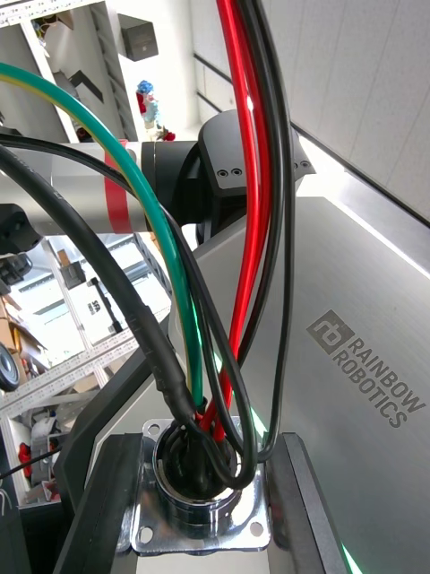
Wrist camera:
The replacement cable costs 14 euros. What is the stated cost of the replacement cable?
The replacement cable costs 14 euros.
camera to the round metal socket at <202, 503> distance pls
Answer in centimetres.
8.4
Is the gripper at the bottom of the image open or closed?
It is open.
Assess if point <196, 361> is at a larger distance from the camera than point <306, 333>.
no
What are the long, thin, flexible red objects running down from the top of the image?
Red wires.
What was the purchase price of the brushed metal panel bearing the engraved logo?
The photo cannot show that.
